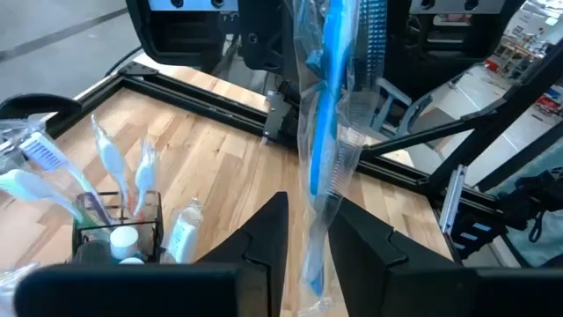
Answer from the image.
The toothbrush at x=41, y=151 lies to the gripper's left.
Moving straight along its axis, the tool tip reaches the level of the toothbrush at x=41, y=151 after 104 millimeters.
